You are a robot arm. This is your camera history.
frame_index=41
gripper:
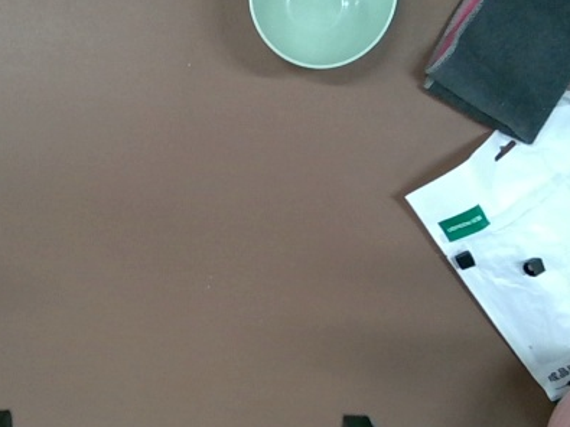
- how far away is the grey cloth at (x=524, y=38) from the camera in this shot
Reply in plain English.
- The grey cloth at (x=524, y=38) sits about 52.1 centimetres away.
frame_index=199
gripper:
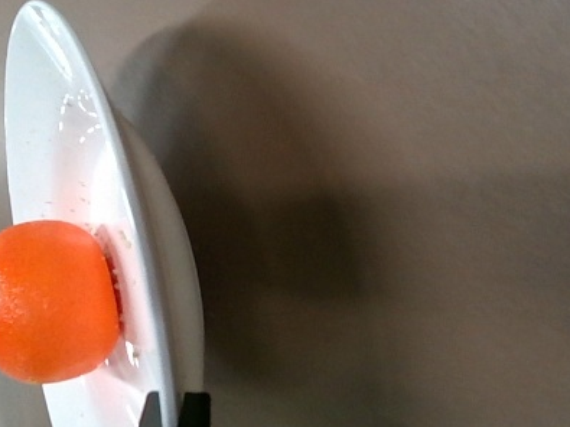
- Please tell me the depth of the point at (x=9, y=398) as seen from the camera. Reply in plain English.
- Roughly 67.8 centimetres.
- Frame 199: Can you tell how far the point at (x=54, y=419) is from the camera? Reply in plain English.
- It's about 28.3 centimetres away.
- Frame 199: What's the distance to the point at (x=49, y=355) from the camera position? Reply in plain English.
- 21.0 centimetres from the camera.
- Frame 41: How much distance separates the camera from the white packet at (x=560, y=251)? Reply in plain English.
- 57.0 centimetres from the camera.
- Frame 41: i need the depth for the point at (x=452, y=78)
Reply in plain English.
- 51.6 centimetres or so.
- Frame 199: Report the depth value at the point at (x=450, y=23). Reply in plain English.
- About 12.9 centimetres from the camera.
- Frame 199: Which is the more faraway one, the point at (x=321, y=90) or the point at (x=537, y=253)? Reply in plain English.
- The point at (x=321, y=90).
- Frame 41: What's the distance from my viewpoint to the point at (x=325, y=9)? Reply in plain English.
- The camera is 50.8 centimetres from the point at (x=325, y=9).
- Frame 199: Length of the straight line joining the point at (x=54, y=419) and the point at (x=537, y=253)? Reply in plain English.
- Close to 25.8 centimetres.
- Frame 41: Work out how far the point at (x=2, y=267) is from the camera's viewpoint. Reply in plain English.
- It's 53.4 centimetres away.
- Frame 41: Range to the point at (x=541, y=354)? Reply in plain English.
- The camera is 58.8 centimetres from the point at (x=541, y=354).
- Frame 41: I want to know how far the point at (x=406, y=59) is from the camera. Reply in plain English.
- 53.1 centimetres, roughly.
